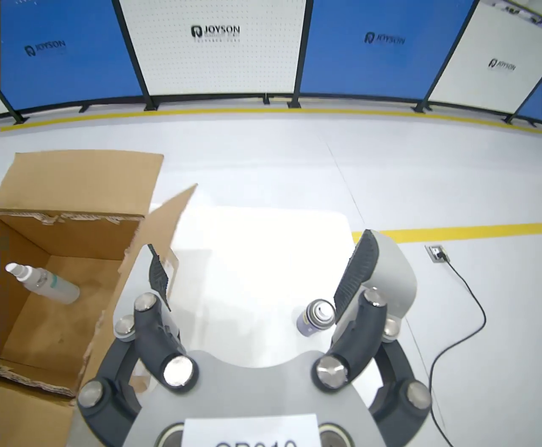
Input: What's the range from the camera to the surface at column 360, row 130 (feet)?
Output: 6 ft.
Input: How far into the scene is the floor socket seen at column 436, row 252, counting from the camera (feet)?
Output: Somewhere near 4 ft.
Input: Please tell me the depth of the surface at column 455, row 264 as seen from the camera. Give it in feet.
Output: Approximately 4 ft.
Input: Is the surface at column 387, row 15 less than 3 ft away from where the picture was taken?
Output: No
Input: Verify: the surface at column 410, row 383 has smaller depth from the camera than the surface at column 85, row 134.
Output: Yes
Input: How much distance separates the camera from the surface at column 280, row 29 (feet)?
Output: 5 ft.
